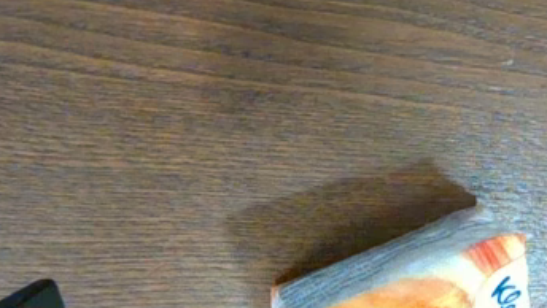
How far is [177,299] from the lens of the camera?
0.516ft

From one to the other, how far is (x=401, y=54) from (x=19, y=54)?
0.10 metres

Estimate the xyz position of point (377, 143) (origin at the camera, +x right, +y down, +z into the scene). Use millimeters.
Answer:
(31, -3, 153)

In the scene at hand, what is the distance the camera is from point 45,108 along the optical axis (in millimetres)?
132

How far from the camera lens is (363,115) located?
0.490 feet

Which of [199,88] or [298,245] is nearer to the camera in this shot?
[199,88]

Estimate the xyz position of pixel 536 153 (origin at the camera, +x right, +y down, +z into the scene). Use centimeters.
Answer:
(8.9, 0.0, 16.7)

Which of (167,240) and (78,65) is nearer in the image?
(78,65)

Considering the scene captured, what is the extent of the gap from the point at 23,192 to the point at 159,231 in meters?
0.04

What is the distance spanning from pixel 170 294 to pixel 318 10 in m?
0.09

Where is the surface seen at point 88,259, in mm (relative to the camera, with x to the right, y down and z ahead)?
(-50, 29, 148)

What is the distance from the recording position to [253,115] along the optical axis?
0.469ft

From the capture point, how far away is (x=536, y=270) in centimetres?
18.4

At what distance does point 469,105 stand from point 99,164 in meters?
0.11

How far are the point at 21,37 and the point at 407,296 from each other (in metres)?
0.12

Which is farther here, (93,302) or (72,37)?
(93,302)

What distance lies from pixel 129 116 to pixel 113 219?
0.096 ft

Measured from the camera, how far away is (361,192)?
6.22 inches

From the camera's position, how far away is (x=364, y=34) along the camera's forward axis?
14.1 centimetres

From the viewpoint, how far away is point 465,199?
16.7 centimetres

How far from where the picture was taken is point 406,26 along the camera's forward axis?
14.3cm
